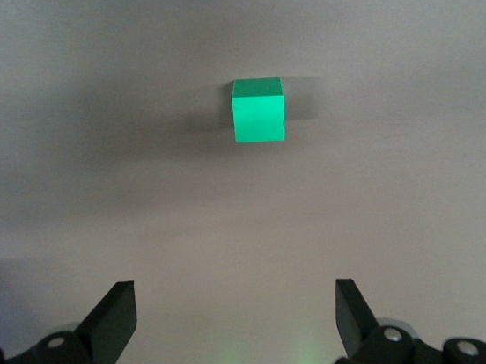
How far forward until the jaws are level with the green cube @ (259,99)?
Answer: 0.074 m.
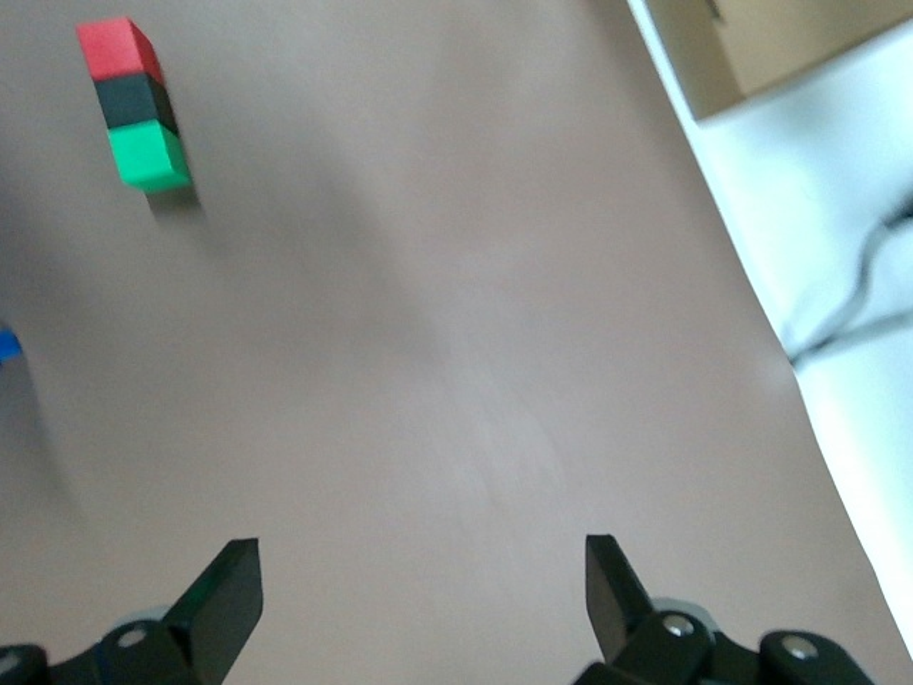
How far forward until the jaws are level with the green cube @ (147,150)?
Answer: 0.230 m.
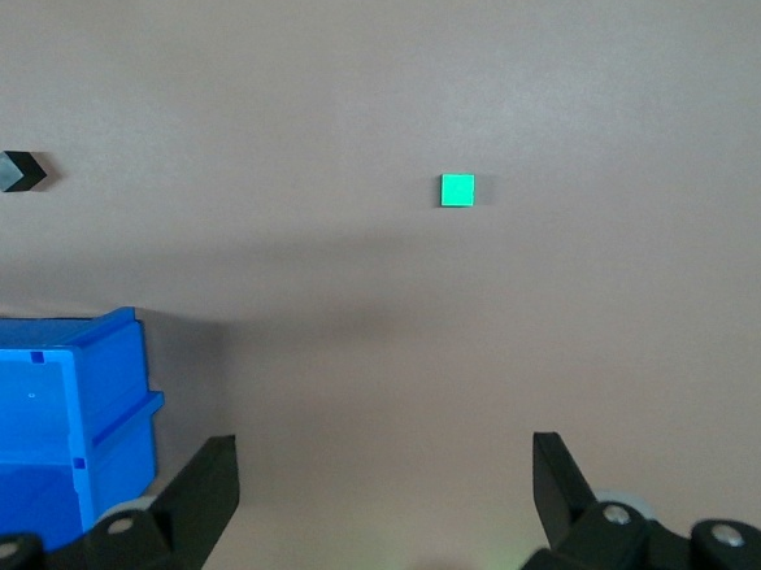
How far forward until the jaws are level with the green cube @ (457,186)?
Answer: 0.408 m.
